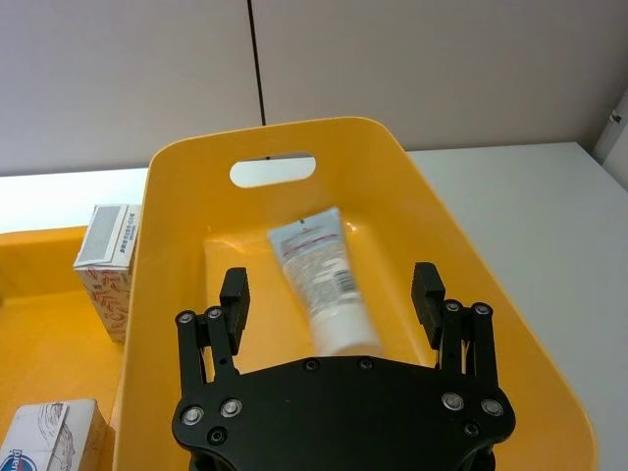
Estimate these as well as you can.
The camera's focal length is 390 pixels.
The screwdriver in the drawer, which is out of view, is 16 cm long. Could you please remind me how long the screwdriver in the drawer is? The screwdriver in the drawer is 16 cm long.
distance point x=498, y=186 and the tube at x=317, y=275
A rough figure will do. Approx. 10 in
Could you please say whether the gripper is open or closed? It is open
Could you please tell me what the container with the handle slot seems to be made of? Smooth, rigid plastic
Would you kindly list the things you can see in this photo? I can see a black gripper, a white tube in a yellow-orange bin, part of another bin with two small boxes, a white table and a pale wall.
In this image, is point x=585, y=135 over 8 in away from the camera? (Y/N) Y
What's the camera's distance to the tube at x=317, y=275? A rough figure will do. Approx. 12 in
